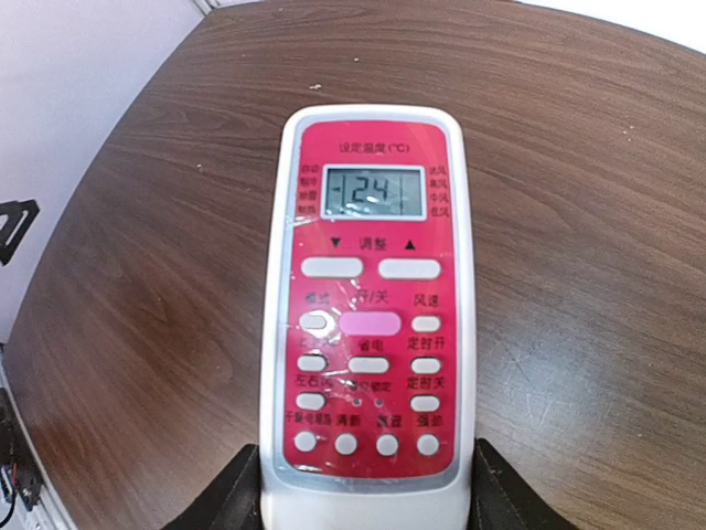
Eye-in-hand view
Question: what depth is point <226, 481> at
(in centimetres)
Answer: About 6.7cm from the camera.

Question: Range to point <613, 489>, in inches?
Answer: Depth: 5.9in.

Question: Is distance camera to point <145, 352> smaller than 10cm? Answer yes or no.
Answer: no

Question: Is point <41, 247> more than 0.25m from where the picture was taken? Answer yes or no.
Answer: yes

